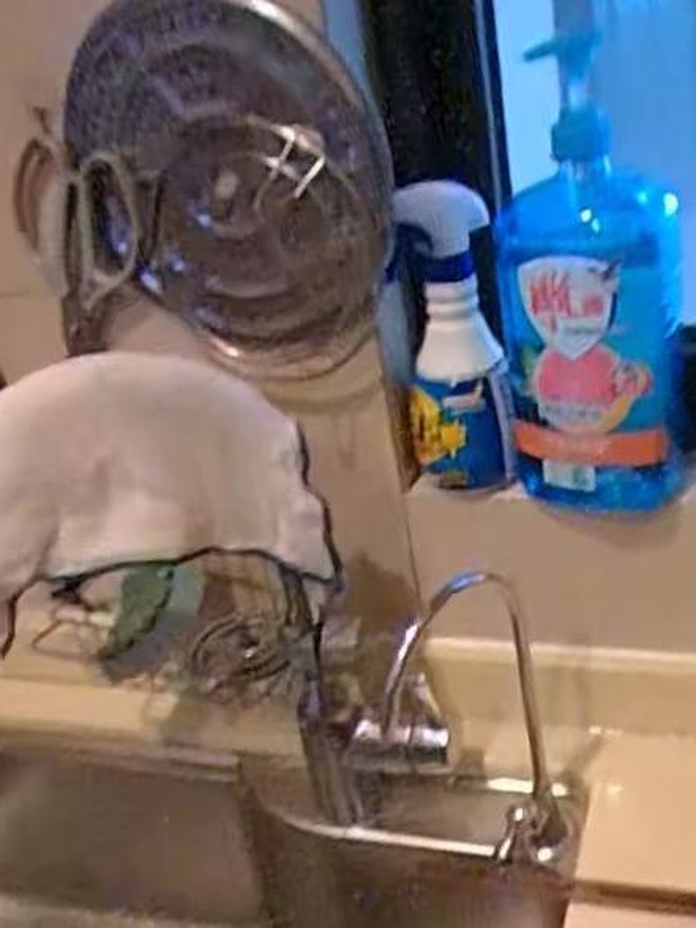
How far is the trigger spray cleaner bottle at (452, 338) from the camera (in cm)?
64.9
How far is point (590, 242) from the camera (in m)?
0.576
